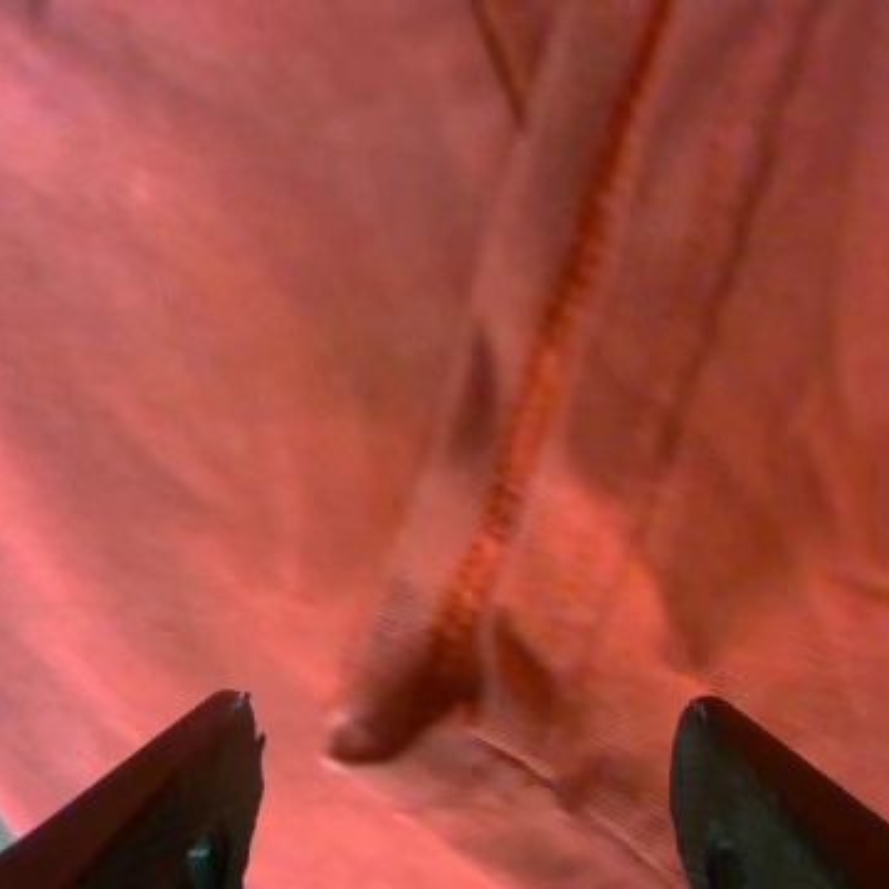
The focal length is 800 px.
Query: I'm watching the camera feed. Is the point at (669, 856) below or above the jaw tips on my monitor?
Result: below
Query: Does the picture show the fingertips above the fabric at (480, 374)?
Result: no
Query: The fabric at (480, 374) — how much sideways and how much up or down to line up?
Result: 2 mm to the right, 36 mm up
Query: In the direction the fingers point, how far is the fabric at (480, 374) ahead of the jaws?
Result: 25 mm
